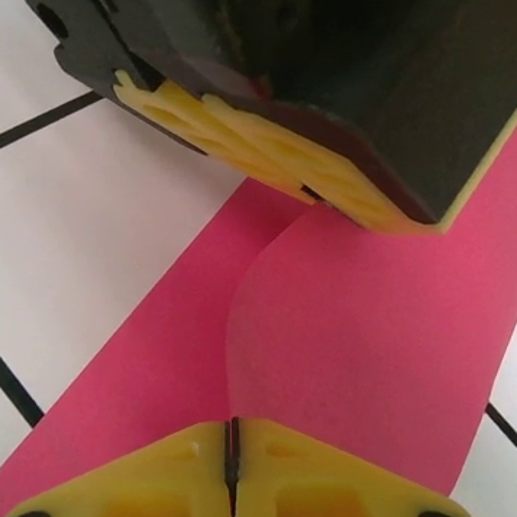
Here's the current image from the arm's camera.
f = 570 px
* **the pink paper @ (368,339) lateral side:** Right.
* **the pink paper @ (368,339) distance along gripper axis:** 0.058 meters.
